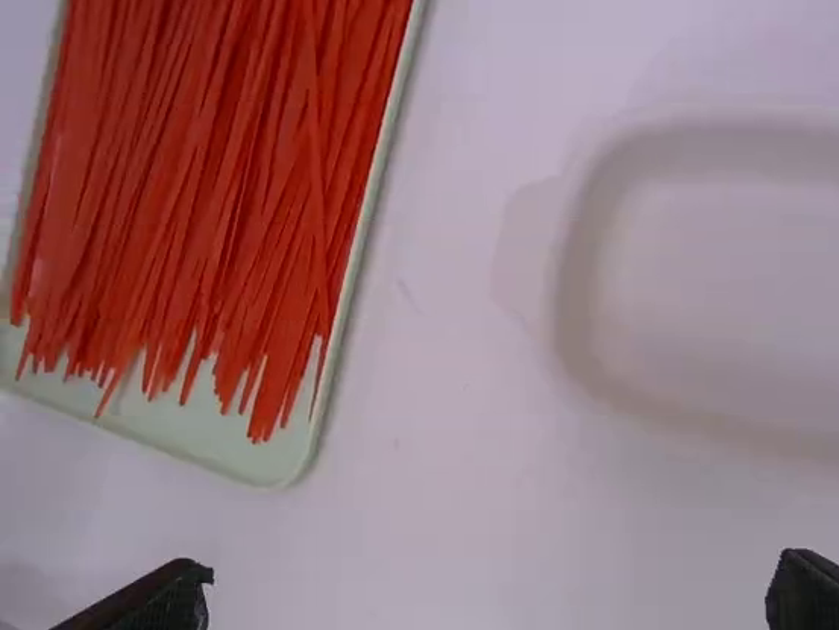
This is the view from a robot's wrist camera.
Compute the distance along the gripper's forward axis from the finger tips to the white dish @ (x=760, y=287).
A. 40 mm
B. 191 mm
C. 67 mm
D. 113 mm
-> B. 191 mm
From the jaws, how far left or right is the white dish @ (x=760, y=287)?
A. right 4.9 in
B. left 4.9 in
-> A. right 4.9 in
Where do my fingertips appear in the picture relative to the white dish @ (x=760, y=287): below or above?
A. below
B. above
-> A. below
